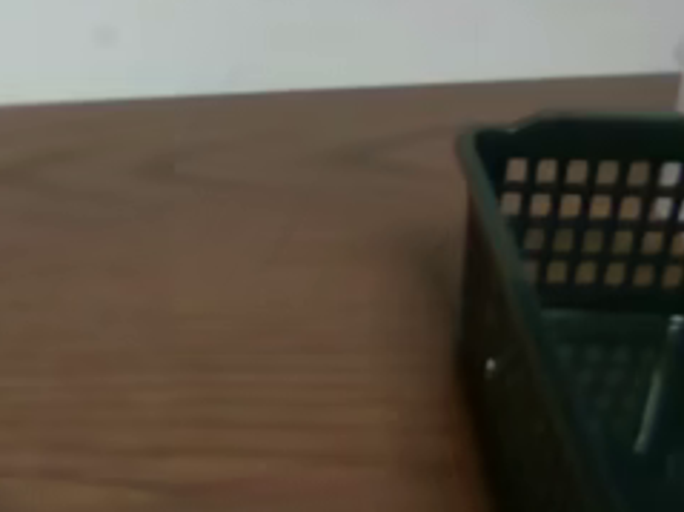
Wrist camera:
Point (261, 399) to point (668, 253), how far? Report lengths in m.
0.182
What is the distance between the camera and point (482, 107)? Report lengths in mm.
622
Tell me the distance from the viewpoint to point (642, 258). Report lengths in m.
0.415
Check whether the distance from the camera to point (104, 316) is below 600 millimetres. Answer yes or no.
yes
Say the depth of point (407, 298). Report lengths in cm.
43.0
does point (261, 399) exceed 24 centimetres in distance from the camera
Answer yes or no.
yes
